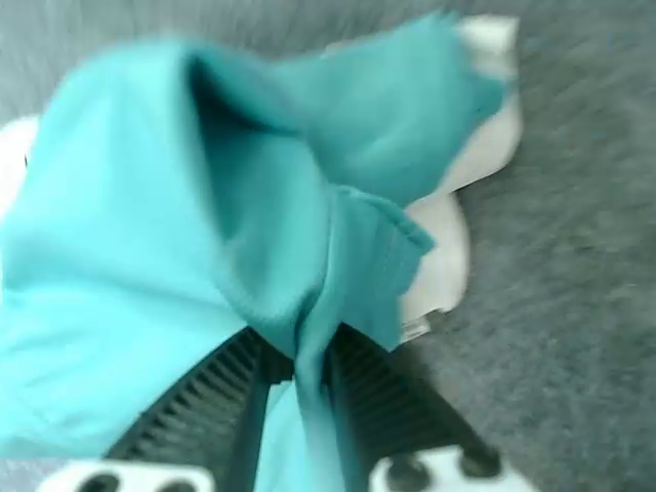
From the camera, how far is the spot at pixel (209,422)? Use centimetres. Approximately 9 centimetres.
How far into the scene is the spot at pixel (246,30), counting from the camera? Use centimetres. 21 centimetres or so.
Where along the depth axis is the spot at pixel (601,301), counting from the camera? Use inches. It's about 9 inches away.
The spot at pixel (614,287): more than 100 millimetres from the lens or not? Yes.
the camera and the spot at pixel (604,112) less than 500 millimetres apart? Yes.
